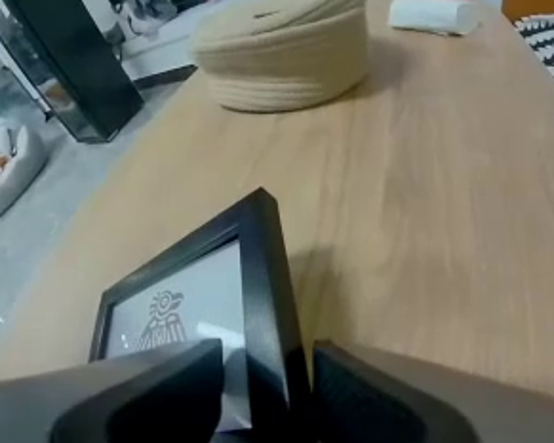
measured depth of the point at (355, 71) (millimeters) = 248
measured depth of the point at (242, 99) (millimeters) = 291
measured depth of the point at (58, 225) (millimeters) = 1169
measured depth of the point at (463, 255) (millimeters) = 146
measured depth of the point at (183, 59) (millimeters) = 1599
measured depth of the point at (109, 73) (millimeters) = 1413
